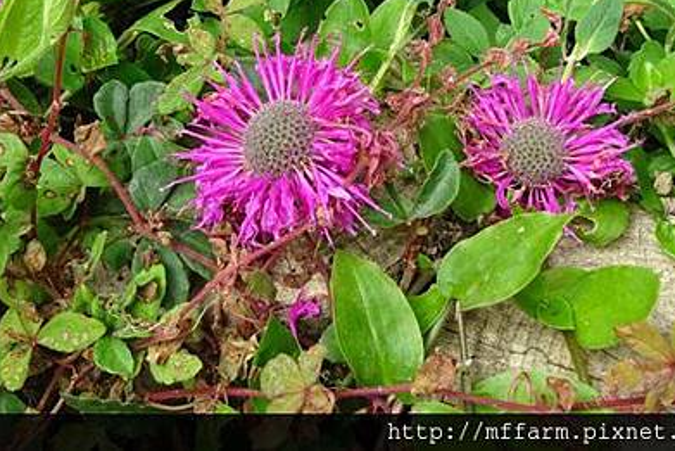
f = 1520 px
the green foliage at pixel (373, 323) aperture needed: 2 centimetres
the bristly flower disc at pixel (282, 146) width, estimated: 6 centimetres
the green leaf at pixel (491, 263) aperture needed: 2 centimetres
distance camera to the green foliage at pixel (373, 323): 43 centimetres
